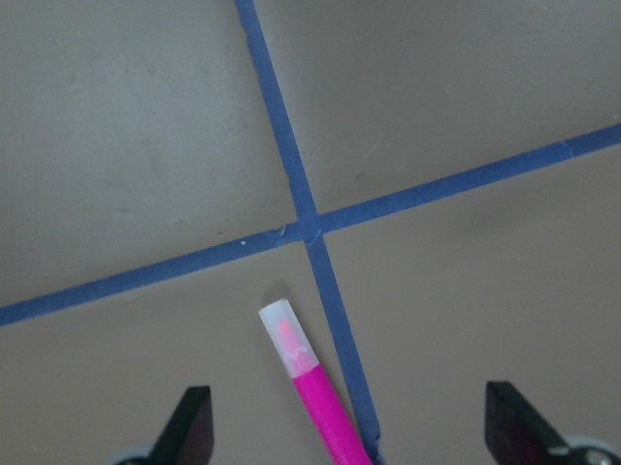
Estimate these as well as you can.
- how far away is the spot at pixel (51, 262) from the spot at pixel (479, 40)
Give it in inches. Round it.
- 10 inches
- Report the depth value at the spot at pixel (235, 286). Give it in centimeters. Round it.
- 23 centimeters
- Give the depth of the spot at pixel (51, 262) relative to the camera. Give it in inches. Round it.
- 9 inches
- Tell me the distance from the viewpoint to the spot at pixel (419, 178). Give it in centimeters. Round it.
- 23 centimeters
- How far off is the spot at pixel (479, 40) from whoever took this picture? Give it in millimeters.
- 242 millimeters
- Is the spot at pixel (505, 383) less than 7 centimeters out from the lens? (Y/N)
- N
